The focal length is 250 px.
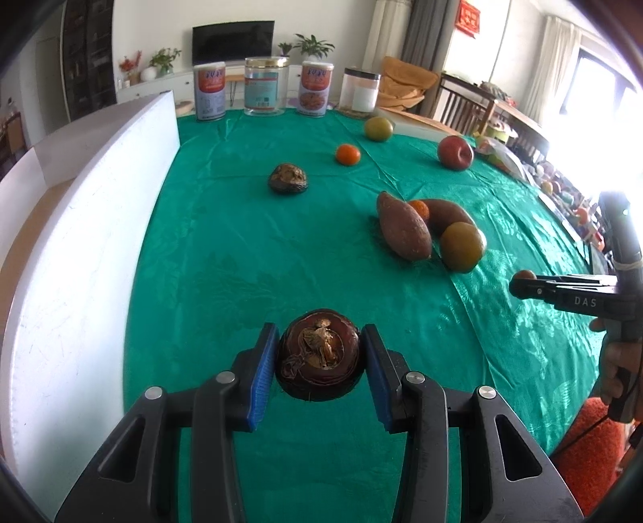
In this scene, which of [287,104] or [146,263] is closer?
[146,263]

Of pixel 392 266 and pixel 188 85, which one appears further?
pixel 188 85

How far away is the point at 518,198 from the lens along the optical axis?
1.290 ft

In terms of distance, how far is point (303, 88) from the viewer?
0.406 m

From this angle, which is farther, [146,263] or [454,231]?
[454,231]

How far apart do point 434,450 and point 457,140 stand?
0.461 m

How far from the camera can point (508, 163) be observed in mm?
459

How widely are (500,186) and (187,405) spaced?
59.3 centimetres

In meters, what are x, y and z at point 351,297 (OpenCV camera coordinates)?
(0.026, 0.024, 0.190)

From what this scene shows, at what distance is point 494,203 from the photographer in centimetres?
34.0

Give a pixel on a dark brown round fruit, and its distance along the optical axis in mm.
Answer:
(319,362), 101 mm

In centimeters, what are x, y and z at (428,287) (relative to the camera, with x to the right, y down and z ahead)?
(9.8, 1.9, 20.6)

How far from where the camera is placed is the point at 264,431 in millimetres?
121

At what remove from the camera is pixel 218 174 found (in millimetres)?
273

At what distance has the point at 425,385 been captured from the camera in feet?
0.241

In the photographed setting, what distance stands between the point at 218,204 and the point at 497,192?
0.485 meters

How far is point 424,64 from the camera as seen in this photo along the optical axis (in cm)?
170.3

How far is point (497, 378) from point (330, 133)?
0.430m
